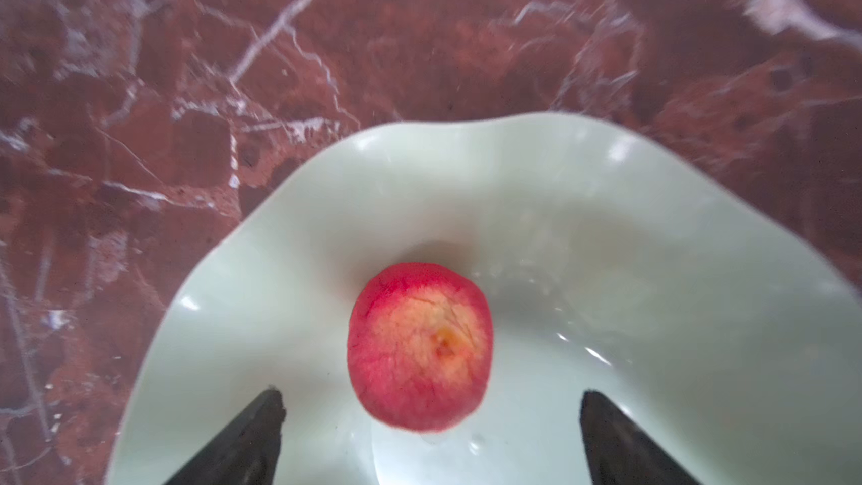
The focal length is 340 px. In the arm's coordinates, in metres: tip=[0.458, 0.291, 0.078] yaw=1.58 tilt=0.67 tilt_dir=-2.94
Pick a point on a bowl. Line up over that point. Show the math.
Bowl: at (635, 248)
Going straight down, the gripper lands at: (428, 393)
Offset right in the image ~ 0.068 m
Offset up in the image ~ 0.041 m
Image right, in the arm's axes = (cos(yaw), sin(yaw)) = (cos(1.58), sin(1.58)) = (-0.009, 1.000)
Image up, in the arm's axes = (-sin(yaw), cos(yaw)) = (-1.000, -0.009)
Move = offset right * image right + offset up * image up = 0.068 * (-0.009, 1.000) + 0.041 * (-1.000, -0.009) = (-0.042, 0.068) m
New position = tip + move = (0.458, 0.291) + (-0.042, 0.068) = (0.416, 0.359) m
Distance to move = sqrt((-0.042)**2 + 0.068**2) = 0.080 m
Lined up before moving (within 0.02 m)? 0.080 >= 0.02, so no
